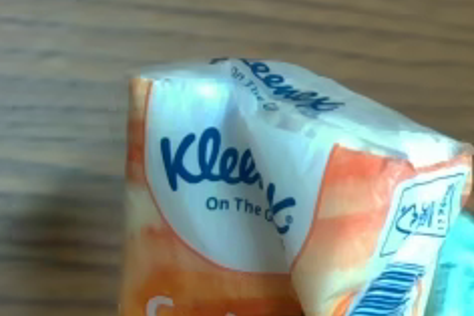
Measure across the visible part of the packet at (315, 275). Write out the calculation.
True size ≈ 5.0 cm
Endpoints: (124, 262), (428, 284)
Size in pixels = √((428 - 124)² + (284 - 262)²) = 305 px
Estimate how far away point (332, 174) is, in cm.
9.1
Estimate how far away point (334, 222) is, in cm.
9.1
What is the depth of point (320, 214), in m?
0.091
